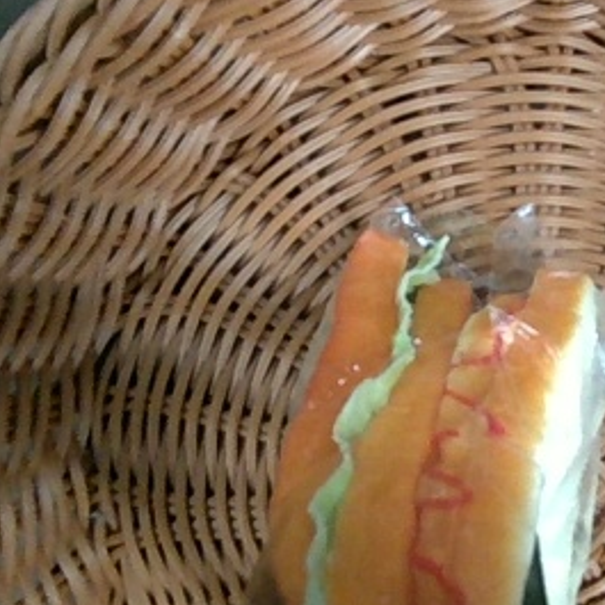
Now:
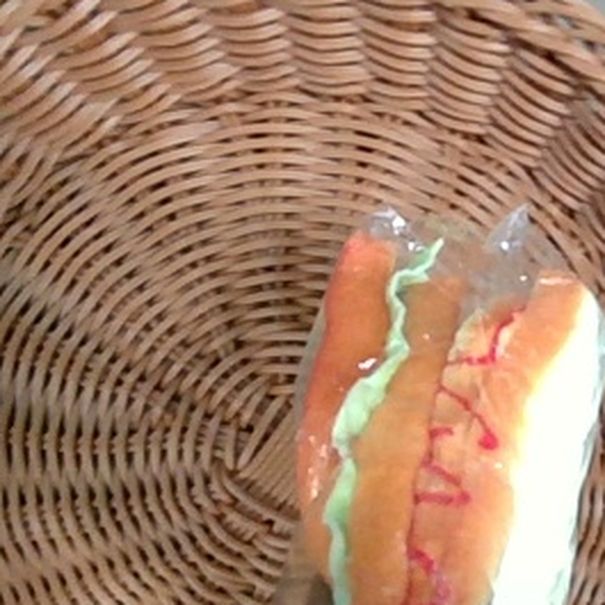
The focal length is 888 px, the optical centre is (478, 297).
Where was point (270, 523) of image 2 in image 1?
hidden
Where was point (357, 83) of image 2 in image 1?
out of view
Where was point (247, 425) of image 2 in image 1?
hidden
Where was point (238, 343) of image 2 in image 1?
hidden
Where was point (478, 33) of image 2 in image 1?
out of view
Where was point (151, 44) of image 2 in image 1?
out of view
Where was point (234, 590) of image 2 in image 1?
out of view
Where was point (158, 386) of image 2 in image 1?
hidden
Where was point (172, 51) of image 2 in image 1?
out of view
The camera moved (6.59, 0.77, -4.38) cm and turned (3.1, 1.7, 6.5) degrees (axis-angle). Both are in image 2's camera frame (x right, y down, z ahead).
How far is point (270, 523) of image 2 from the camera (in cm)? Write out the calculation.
In image 1: hidden, so can't triangulate
Estimated depth ~ 26.1 cm
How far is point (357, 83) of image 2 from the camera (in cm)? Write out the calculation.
In image 1: out of view, so can't triangulate
Estimated depth ~ 25.5 cm
